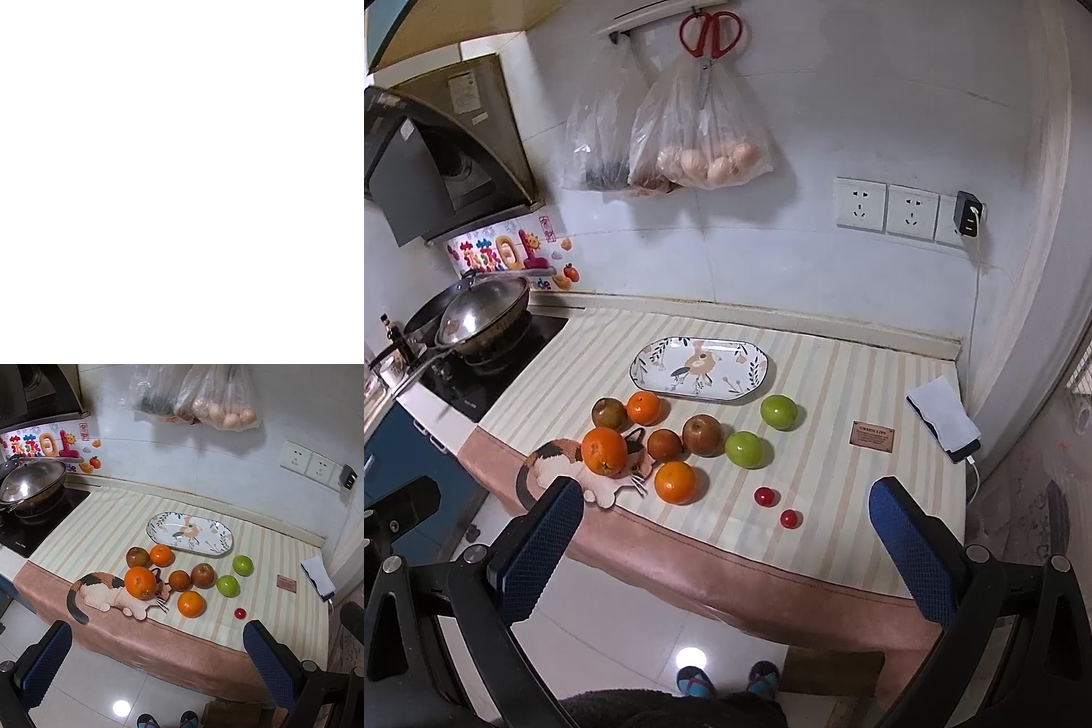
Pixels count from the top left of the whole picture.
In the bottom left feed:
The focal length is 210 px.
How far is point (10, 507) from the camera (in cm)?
63.0
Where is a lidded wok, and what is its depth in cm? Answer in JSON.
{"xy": [32, 485], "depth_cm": 63.2}
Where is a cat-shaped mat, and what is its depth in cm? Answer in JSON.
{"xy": [100, 593], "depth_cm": 55.3}
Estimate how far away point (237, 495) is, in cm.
68.5
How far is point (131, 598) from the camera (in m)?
0.541
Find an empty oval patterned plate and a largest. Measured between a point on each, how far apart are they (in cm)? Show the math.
Empty oval patterned plate: pixel (216, 547), depth ≈ 64.1 cm
Largest: pixel (140, 583), depth ≈ 49.2 cm
Gap in the image plane ≈ 24.6 cm
Depth gap = 64.1 - 49.2 = 14.9 cm
Straight-line distance = sqrt(gap in the image plane^2 + depth gap^2) = sqrt(24.6^2 + 14.9^2) = 28.8 cm
